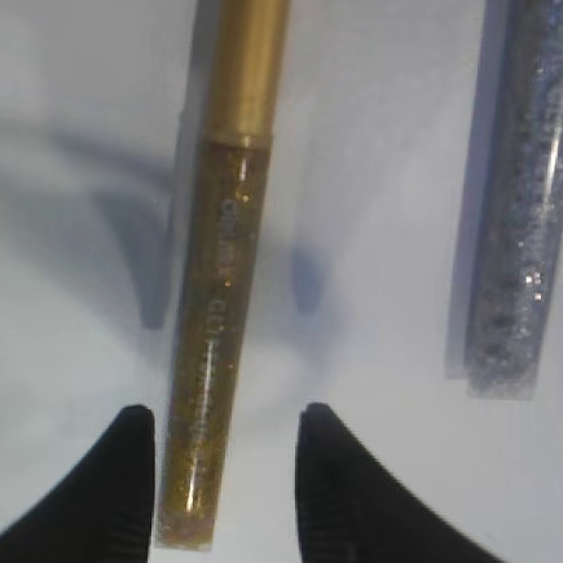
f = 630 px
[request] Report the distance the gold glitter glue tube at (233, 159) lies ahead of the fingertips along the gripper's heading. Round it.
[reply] about 0.02 m
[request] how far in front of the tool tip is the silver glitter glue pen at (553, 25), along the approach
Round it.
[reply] about 0.03 m
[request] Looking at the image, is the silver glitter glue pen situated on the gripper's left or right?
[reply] right
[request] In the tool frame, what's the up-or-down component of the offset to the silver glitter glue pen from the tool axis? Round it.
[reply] up by 0.07 m
